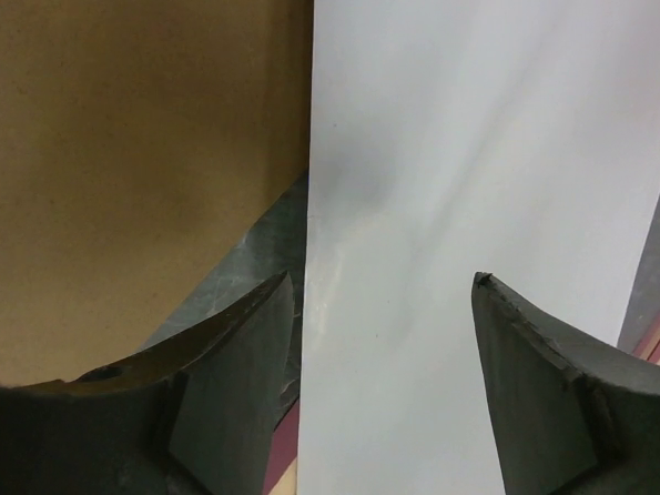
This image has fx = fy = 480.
| the white sheet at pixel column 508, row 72 approach depth from the fingertips | 4.6 inches |
| the white sheet lateral displacement relative to the gripper | 2.3 inches right |
